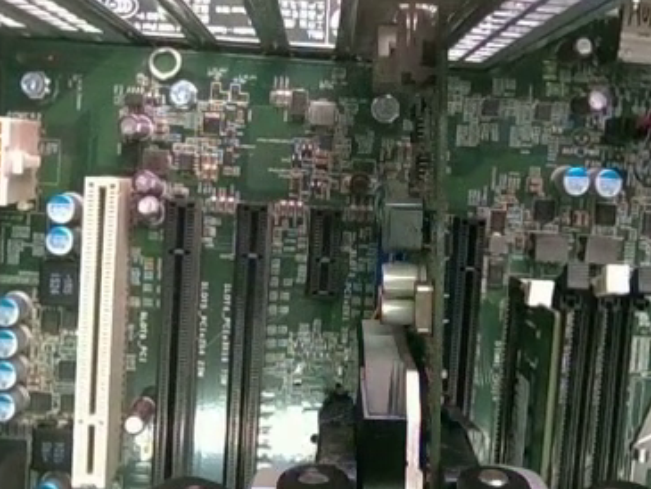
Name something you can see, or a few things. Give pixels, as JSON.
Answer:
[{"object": "gpu", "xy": [393, 422]}]

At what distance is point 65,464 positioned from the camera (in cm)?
21.0

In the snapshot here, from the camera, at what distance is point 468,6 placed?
0.432 ft

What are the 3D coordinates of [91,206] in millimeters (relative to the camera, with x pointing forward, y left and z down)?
(193, 63, -11)

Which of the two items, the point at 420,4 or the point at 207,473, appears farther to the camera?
the point at 207,473

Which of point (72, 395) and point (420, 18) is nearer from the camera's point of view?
point (420, 18)

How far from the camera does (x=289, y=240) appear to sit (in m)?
0.206

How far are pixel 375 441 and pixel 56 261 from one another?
0.119 m

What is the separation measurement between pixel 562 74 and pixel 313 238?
0.287ft

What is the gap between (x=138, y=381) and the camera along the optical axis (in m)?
0.208

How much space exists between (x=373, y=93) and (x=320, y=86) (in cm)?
1.6

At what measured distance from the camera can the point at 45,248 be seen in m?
0.206

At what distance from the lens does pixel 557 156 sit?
204 millimetres

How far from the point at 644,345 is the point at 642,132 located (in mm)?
65

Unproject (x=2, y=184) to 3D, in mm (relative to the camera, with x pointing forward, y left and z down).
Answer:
(181, 82, -15)

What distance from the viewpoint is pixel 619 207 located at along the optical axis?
0.674ft

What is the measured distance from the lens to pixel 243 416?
21.1 cm
